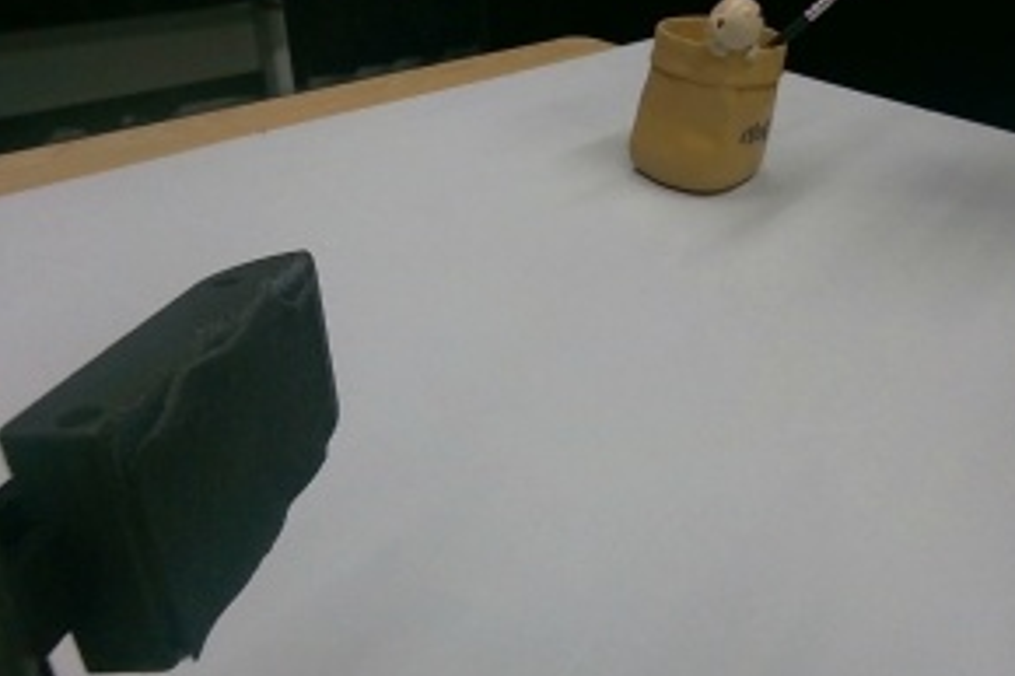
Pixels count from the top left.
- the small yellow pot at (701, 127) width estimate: 3 inches.
